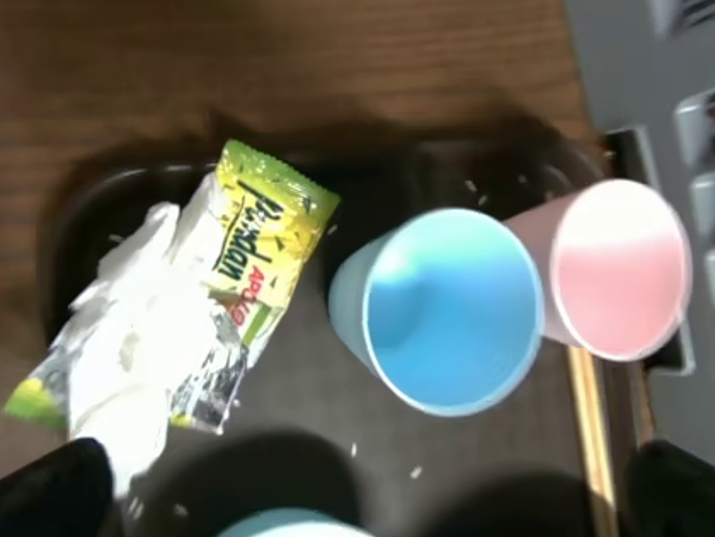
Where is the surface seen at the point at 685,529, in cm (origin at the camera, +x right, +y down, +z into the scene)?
(4.8, 3.8, 7.8)

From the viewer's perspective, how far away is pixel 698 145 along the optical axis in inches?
11.01

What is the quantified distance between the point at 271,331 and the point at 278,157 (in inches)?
3.33

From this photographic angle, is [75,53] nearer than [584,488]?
Yes

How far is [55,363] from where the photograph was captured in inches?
7.64

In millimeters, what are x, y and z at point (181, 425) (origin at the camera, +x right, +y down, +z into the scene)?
(-81, 72, 255)

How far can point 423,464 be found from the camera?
293 millimetres

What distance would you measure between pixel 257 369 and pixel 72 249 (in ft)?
0.32

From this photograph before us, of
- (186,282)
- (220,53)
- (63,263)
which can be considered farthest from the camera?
(220,53)

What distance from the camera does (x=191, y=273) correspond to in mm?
219

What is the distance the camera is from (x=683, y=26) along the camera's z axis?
10.66 inches

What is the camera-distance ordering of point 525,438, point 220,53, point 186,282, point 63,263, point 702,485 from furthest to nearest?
point 525,438
point 220,53
point 63,263
point 186,282
point 702,485

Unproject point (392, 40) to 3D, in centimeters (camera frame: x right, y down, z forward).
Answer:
(1.9, -12.2, 29.5)

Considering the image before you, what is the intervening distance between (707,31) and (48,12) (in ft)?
0.99

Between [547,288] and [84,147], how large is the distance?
0.683 ft

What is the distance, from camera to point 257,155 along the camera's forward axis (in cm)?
24.5

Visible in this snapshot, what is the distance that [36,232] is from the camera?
240mm

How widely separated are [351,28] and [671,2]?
0.16 meters

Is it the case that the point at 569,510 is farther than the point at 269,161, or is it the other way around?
the point at 569,510

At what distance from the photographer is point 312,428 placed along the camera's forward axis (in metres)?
0.28

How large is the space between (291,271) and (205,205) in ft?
0.18

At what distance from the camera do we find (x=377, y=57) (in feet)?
0.96

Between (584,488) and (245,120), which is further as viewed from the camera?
(584,488)
